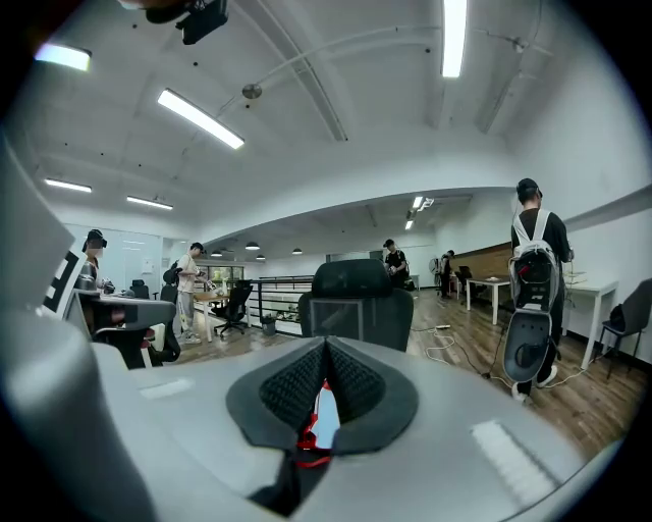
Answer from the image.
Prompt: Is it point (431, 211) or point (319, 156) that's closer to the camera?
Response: That's point (319, 156).

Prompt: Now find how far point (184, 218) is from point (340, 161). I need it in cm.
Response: 500 cm or so.

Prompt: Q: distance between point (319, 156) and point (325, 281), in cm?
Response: Roughly 271 cm in a straight line.

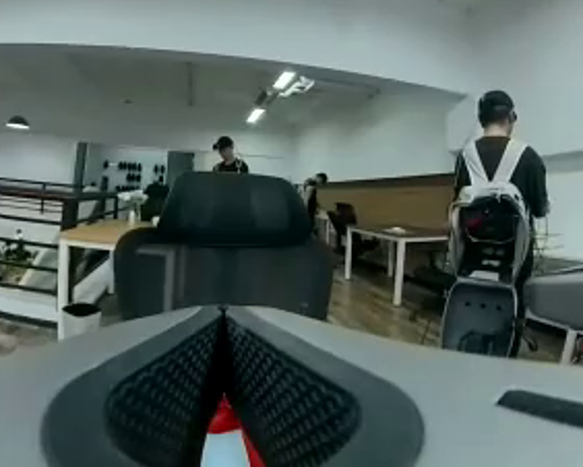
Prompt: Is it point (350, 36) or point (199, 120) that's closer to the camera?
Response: That's point (350, 36).

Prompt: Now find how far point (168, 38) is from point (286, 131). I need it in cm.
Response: 323 cm or so.

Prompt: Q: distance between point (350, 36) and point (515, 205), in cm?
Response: Roughly 193 cm in a straight line.

